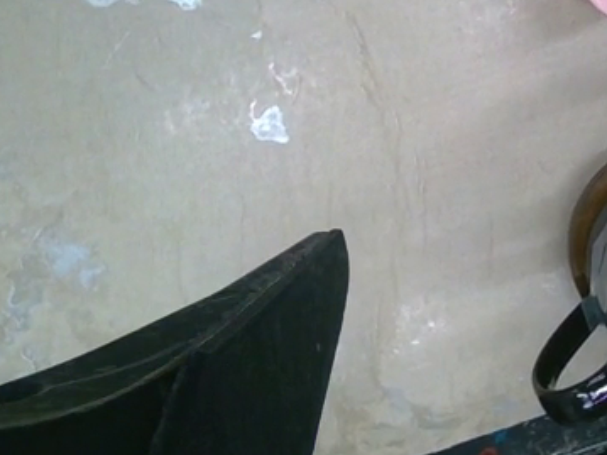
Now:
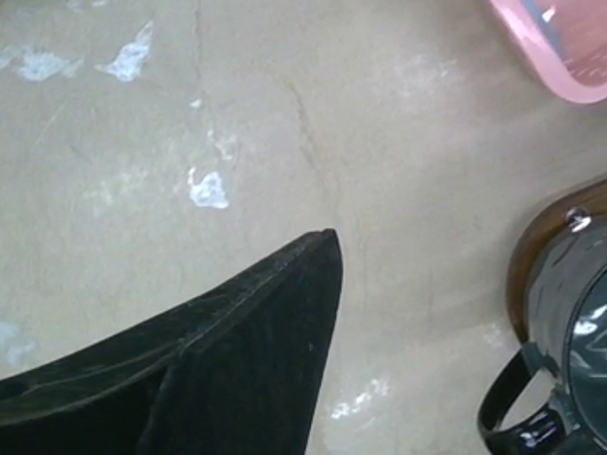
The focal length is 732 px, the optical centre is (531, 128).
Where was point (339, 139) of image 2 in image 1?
[401, 76]
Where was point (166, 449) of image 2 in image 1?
on the gripper
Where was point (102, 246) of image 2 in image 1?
[166, 175]
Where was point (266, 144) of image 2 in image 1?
[327, 79]
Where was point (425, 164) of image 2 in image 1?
[489, 106]
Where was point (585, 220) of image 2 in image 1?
out of view
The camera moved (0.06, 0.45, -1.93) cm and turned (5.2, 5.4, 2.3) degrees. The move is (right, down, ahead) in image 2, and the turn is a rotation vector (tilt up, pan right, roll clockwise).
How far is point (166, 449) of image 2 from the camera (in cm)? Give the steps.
Match in image 1: it moves with the camera, so can't triangulate
Depth ≈ 7.7 cm
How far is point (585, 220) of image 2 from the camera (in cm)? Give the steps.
Match in image 1: out of view, so can't triangulate
Depth ≈ 34.2 cm
